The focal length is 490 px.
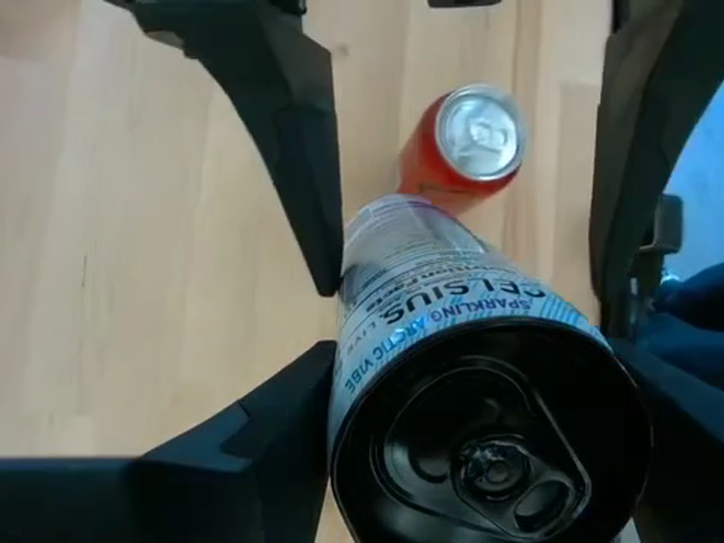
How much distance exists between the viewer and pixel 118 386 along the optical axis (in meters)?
0.346

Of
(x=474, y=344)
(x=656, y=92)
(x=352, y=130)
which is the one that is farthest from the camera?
(x=352, y=130)

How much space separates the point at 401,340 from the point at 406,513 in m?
0.028

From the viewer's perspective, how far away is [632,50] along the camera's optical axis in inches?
4.36

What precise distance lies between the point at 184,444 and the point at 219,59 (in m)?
0.086

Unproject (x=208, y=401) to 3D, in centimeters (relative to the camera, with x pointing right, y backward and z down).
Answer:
(-10.6, -35.3, 9.2)

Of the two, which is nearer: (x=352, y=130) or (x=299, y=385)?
(x=299, y=385)

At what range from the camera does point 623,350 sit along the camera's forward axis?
3.24 inches

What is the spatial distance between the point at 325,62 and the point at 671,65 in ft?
0.315

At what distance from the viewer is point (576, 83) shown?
1.359 ft

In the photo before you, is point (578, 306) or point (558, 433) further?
point (578, 306)

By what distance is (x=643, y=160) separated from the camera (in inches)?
4.22

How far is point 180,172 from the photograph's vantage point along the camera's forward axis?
36.3cm

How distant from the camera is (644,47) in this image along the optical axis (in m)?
0.103

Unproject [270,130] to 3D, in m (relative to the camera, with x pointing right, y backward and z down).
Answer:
(-0.022, -0.124, -0.035)

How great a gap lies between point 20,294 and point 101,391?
0.270ft

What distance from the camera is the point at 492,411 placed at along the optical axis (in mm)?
74

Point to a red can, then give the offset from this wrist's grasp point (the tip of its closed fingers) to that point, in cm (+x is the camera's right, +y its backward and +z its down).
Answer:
(468, 139), offset (3.7, -15.7, -9.3)
